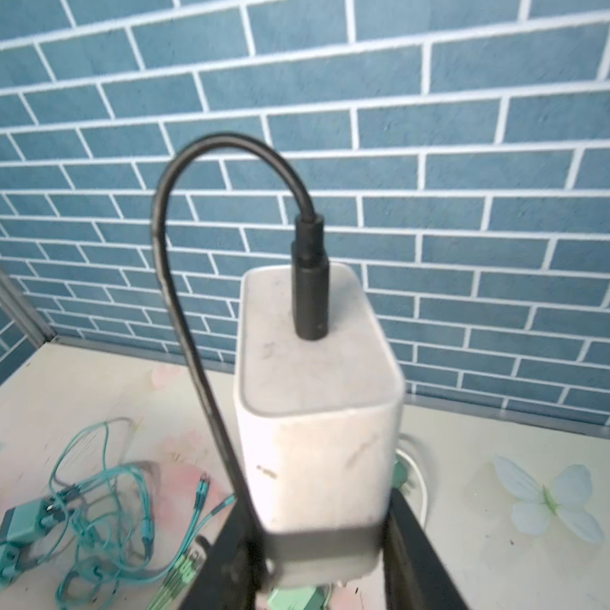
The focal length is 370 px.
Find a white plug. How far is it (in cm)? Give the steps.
Pixel: (319, 395)
Edge pixels: (239, 432), (400, 412)
Size in the image = √((400 − 239)² + (432 − 412)²) = 162 px
Actual size ≈ 2.8 cm
Distance from the camera = focal length × actual size ÷ size in the image = 370 × 2.8 ÷ 162 = 6.4 cm
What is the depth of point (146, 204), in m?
0.49
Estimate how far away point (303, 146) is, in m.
0.37
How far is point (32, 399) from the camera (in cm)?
65.1
